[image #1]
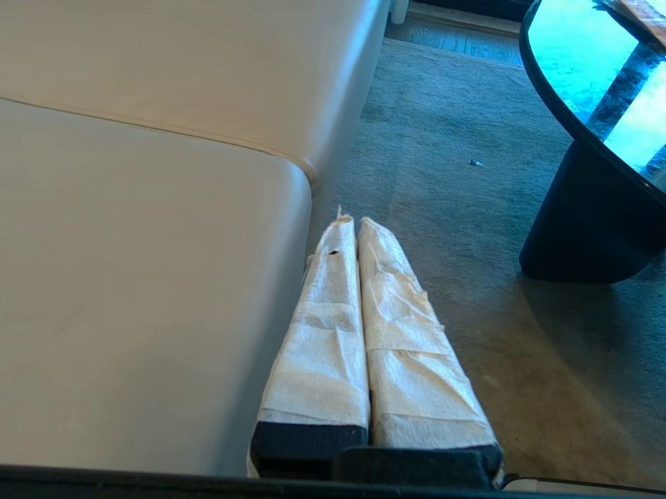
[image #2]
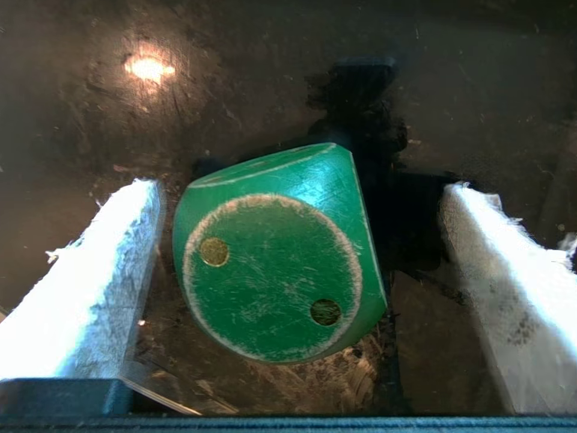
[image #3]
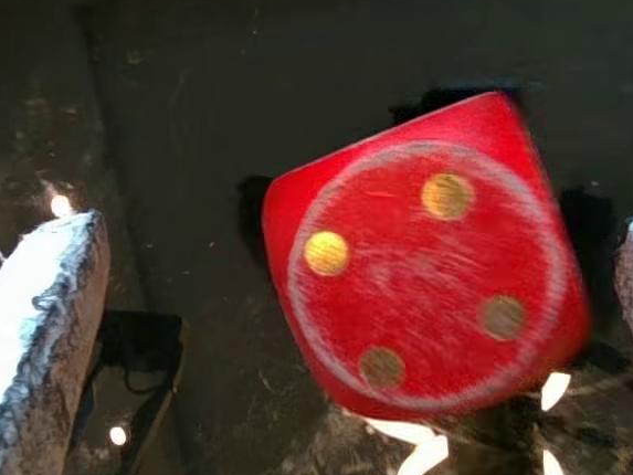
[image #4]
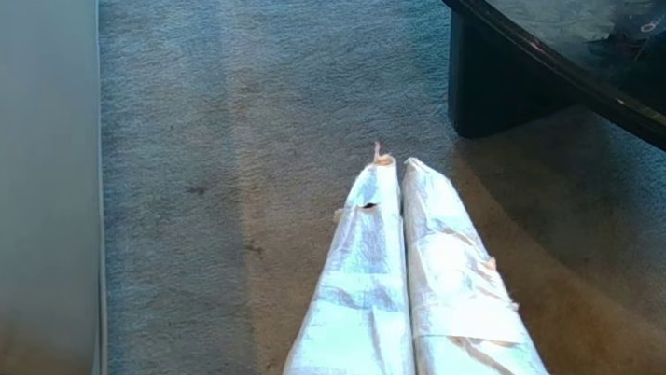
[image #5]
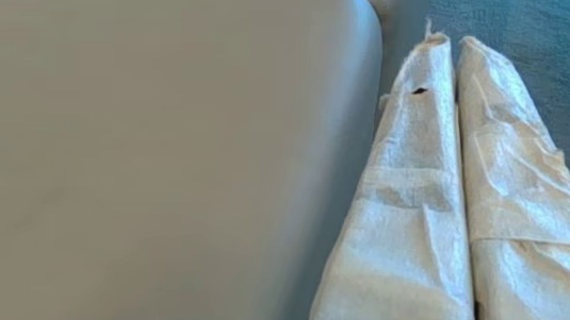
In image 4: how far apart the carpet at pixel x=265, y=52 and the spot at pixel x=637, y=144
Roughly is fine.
0.54m
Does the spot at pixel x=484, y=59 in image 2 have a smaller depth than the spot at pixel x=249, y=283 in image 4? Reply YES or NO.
YES
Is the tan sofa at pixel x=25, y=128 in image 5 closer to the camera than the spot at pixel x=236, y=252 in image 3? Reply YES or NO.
NO
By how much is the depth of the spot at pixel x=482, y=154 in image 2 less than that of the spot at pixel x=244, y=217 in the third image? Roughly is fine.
0.05m
